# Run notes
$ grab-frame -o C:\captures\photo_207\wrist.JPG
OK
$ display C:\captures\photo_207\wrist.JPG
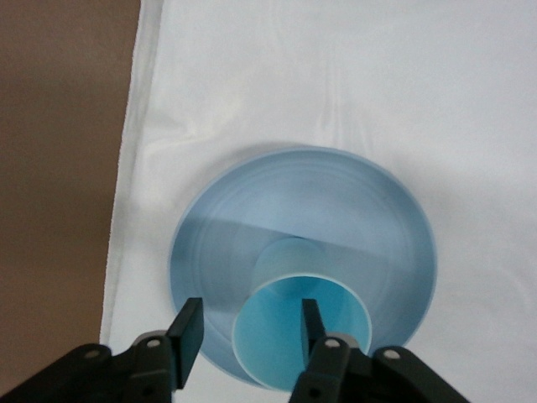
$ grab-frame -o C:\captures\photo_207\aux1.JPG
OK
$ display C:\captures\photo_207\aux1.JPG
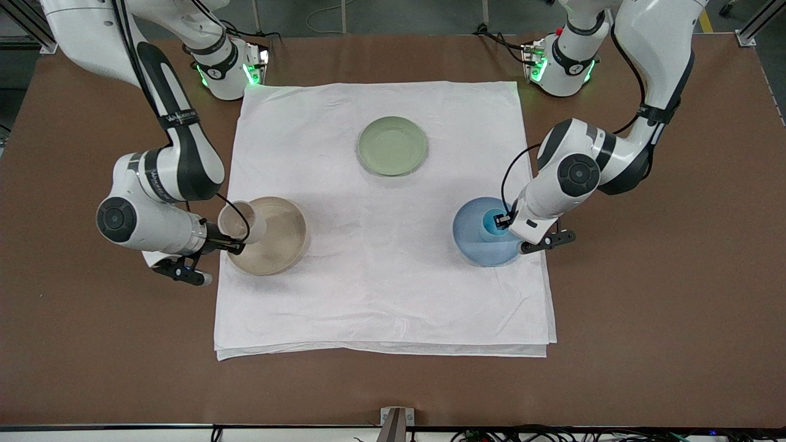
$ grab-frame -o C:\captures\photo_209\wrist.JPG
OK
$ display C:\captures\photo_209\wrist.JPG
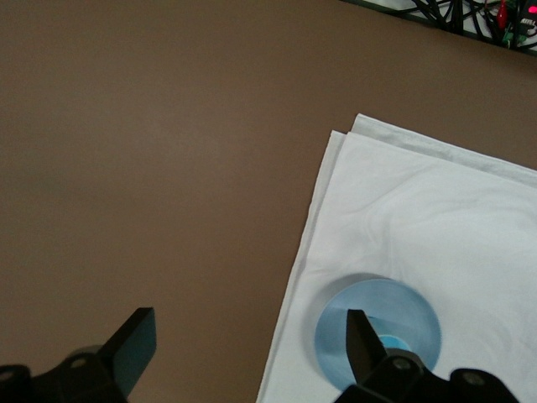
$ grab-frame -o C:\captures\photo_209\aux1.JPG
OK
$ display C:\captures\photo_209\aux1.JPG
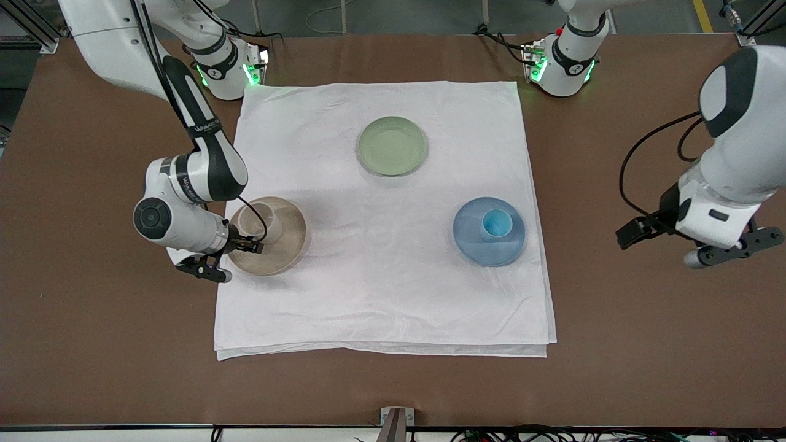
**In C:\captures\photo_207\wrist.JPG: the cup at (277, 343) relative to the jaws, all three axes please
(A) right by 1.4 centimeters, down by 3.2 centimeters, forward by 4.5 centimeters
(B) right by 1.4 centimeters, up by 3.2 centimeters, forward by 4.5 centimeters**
A

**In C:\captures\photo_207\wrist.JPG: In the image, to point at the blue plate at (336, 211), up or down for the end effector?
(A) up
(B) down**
A

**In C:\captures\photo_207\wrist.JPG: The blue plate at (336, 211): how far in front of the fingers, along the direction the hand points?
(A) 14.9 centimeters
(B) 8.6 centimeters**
B

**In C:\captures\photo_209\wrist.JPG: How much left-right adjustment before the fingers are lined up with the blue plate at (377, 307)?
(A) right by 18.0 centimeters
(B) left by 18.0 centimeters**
A

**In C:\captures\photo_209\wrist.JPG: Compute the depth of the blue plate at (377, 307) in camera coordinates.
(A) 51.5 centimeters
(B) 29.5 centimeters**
A

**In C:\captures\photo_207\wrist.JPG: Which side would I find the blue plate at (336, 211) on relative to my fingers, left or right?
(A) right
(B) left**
A

